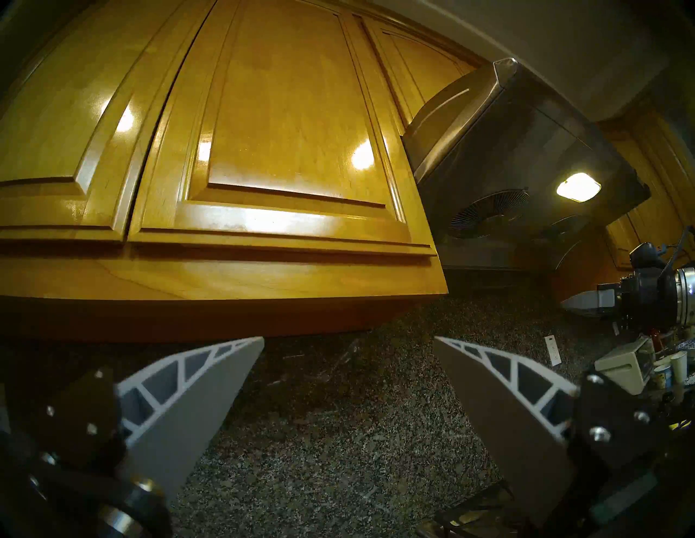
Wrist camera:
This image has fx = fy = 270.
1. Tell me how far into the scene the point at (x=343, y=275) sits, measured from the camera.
I'd estimate 35.5 cm.
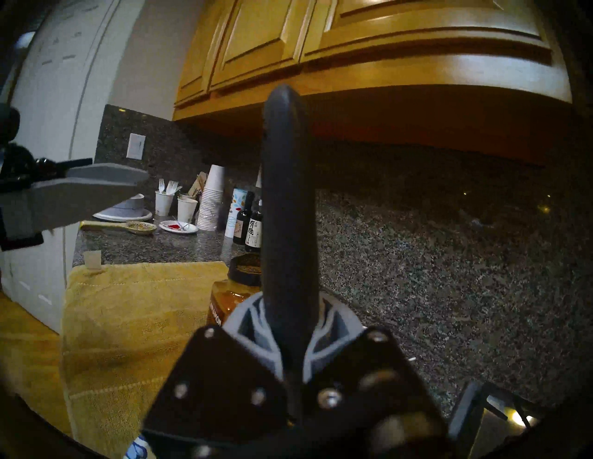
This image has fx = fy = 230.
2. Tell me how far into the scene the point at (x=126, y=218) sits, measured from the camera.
I'd estimate 78.1 cm.
